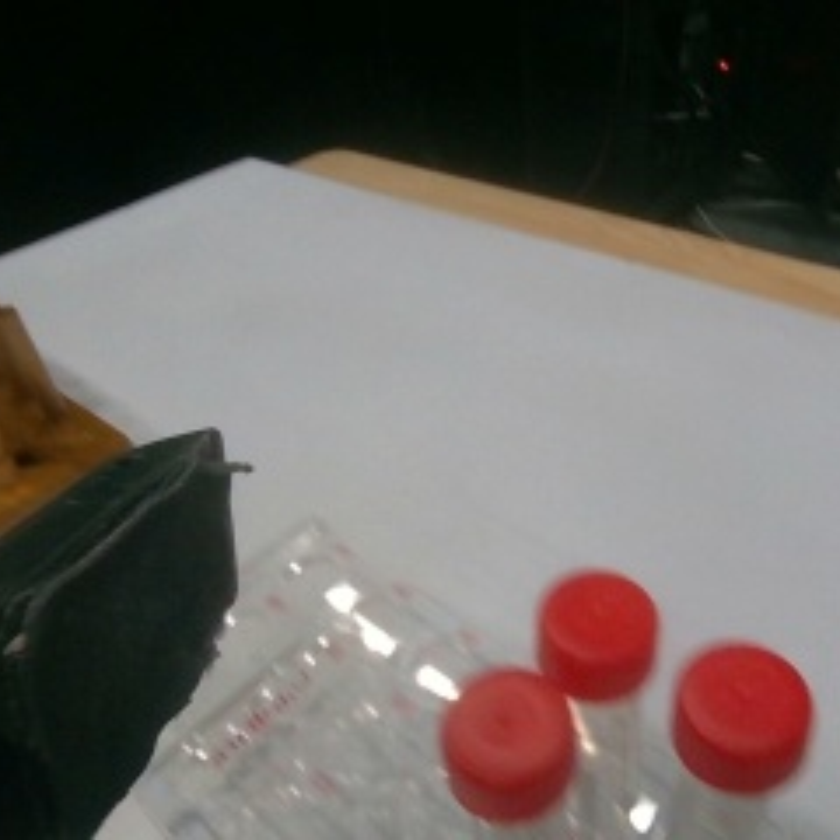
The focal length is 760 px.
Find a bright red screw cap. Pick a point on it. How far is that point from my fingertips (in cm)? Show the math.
Where the fingertips would meet: pixel (577, 463), depth ~ 11.2 cm
Bright red screw cap: pixel (509, 726), depth ~ 11.4 cm
Ahead = object depth - fingertip depth = 11.4 - 11.2 = 0.2 cm
Right of the fingertips ~ -1.0 cm
Down from the fingertips ~ 4.0 cm
Straight-line distance = sqrt(ahead**2 + right**2 + down**2) = sqrt(0.2**2 + (-1.0)**2 + 4.0**2) = 4.1 cm
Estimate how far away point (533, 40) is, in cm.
151.7
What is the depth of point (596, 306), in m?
0.46
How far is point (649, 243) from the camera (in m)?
0.56
